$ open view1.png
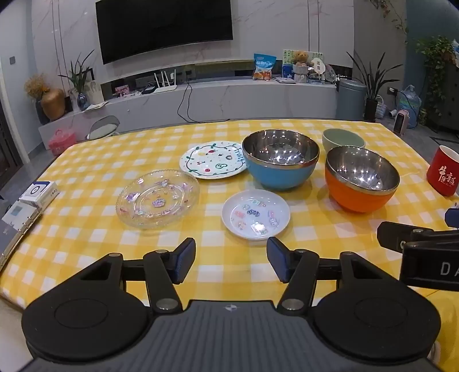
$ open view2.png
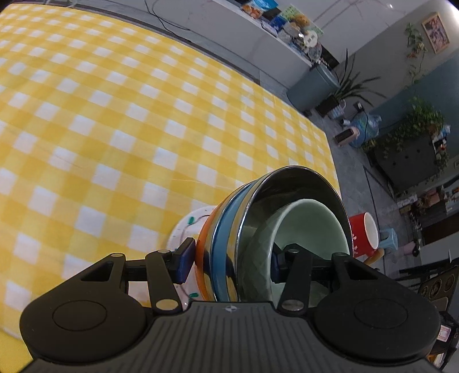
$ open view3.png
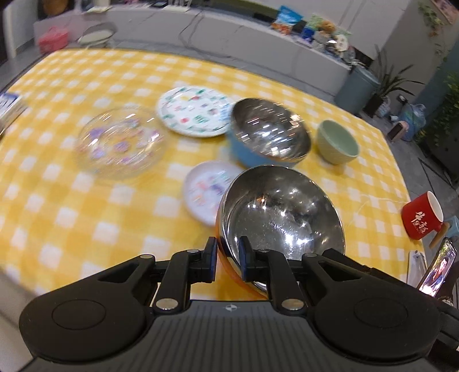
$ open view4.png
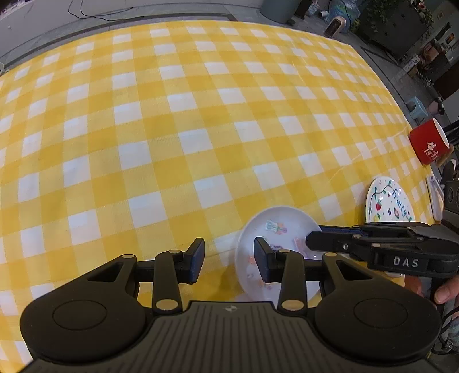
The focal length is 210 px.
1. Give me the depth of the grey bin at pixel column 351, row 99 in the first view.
~1.32 metres
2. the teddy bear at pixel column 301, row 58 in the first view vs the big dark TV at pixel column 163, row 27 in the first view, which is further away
the teddy bear
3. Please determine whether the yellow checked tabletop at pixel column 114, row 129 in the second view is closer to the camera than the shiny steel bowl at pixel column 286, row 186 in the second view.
no
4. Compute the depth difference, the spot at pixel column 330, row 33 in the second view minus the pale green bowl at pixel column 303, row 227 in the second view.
~1.07 metres
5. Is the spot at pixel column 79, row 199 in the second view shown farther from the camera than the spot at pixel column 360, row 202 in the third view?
no
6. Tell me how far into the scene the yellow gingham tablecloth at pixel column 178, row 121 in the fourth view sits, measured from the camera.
~0.20 metres
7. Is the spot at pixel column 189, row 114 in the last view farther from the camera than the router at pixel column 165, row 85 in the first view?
no
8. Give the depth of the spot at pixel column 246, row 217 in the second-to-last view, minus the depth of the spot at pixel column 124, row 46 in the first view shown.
-1.13 metres
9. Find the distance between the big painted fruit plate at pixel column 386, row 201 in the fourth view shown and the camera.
~0.24 metres
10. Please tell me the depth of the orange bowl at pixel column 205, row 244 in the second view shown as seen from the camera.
~0.12 metres
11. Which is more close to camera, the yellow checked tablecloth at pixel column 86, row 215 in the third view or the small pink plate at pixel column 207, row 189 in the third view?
the yellow checked tablecloth
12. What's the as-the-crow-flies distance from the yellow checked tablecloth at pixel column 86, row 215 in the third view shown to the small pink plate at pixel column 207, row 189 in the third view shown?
~0.15 metres
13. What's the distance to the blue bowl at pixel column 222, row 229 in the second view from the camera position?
~0.11 metres
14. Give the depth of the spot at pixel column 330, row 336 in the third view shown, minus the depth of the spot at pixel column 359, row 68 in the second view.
-1.38 metres
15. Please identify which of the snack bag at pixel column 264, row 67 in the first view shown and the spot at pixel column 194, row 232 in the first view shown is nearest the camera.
the spot at pixel column 194, row 232 in the first view shown
